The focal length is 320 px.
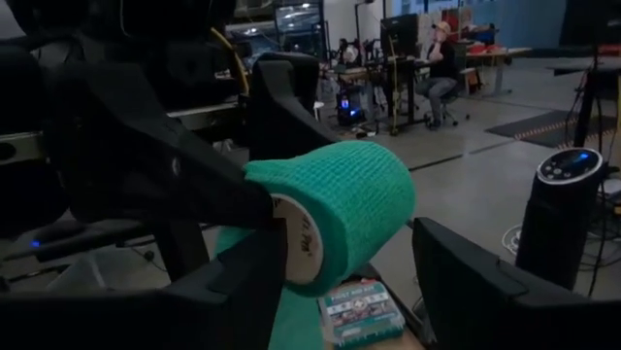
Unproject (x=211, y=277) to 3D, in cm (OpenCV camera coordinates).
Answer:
(-2.1, 2.1, 6.4)

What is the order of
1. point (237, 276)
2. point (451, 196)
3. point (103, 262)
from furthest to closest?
point (451, 196) > point (103, 262) > point (237, 276)

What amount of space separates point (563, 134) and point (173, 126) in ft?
14.45

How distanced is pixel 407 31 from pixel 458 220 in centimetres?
283.6

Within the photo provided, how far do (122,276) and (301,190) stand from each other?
7.866 ft

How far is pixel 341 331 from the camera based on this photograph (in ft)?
1.95

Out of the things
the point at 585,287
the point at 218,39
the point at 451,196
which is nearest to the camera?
the point at 218,39

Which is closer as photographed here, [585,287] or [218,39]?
[218,39]

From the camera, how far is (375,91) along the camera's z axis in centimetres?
453.5

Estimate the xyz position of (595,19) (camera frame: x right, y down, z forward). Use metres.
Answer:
(1.884, -1.045, 2.067)

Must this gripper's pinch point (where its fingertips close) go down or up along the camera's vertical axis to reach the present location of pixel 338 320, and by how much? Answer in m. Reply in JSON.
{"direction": "down", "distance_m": 0.264}

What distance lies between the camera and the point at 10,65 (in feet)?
0.32

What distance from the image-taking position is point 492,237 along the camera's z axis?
6.934 ft

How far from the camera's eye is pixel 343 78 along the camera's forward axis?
14.526ft

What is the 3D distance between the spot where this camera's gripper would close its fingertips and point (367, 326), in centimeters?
56.8

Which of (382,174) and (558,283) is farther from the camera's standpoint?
(558,283)

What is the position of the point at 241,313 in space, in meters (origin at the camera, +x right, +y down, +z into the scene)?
(-0.015, 0.029, 0.065)

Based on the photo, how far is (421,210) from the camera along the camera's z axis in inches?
99.54

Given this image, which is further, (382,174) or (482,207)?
(482,207)

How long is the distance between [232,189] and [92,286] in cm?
240.0

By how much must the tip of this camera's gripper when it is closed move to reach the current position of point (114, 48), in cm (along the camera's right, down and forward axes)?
(-10.2, -7.8, 3.3)

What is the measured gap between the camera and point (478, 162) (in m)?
3.20

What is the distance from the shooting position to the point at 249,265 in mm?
70

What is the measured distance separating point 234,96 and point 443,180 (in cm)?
305.1

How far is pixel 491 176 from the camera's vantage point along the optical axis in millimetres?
2912

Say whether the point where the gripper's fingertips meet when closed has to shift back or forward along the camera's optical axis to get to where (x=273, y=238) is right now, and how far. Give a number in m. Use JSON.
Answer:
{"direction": "back", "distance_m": 0.020}

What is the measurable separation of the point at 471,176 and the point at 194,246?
2.94 metres
